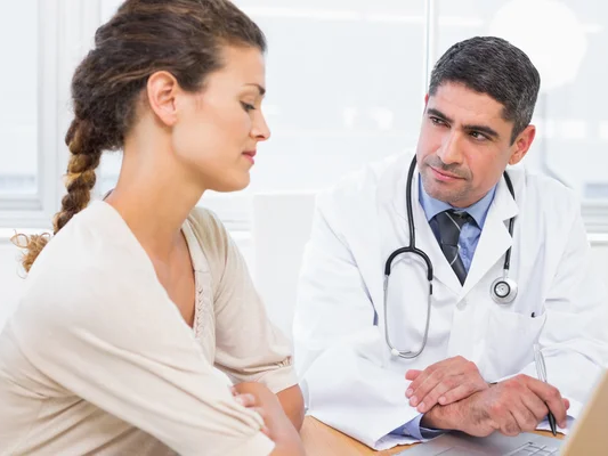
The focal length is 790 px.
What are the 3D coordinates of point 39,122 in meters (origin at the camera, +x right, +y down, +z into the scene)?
(-0.86, -0.34, 2.57)

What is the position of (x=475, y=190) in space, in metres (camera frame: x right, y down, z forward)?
(0.37, -0.08, 1.70)

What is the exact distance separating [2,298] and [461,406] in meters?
1.59

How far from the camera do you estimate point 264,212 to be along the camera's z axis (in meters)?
1.81

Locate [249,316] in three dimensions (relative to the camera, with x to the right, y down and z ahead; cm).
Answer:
(-8, 13, 120)

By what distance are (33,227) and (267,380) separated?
1674 mm

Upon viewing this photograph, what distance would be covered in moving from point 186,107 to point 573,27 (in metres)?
2.17

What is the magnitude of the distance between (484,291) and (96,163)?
2.91 feet

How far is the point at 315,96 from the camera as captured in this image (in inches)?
107

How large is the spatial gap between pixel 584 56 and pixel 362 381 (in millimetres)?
1906

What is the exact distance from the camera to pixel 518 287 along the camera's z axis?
170 centimetres

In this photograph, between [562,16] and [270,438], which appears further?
[562,16]

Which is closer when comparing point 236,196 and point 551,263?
point 551,263

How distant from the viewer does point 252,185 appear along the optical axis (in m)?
2.73

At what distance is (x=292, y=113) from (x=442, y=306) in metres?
1.24

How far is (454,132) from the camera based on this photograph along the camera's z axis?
166 cm

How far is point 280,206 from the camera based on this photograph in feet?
5.99

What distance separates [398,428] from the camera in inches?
49.7

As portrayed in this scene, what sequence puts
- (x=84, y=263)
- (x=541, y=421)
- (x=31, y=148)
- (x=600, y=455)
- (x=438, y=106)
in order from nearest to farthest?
(x=600, y=455) < (x=84, y=263) < (x=541, y=421) < (x=438, y=106) < (x=31, y=148)

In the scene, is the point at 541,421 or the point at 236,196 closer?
the point at 541,421

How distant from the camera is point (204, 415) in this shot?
35.2 inches

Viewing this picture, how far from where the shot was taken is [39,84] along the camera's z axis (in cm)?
256

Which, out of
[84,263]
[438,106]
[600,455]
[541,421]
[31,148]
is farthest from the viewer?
[31,148]
